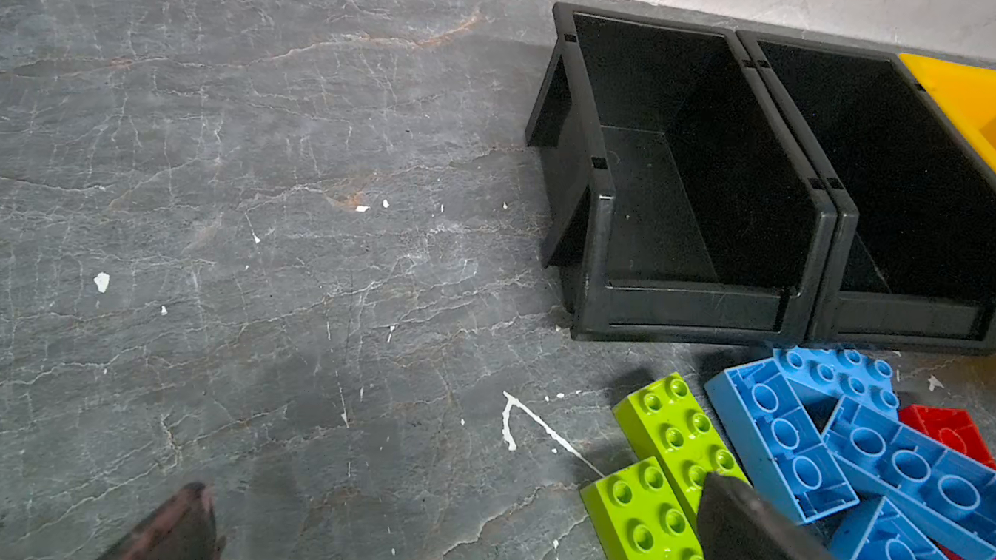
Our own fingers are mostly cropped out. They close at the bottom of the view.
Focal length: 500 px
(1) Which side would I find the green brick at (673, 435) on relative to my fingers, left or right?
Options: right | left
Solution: right
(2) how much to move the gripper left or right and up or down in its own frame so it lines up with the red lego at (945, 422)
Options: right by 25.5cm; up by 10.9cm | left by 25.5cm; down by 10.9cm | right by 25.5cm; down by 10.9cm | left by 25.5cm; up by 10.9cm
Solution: right by 25.5cm; down by 10.9cm
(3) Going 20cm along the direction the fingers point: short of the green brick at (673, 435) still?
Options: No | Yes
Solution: No
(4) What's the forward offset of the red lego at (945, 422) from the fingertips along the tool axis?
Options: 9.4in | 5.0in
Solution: 5.0in
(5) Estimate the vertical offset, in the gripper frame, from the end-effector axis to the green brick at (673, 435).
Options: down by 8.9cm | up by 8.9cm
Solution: down by 8.9cm
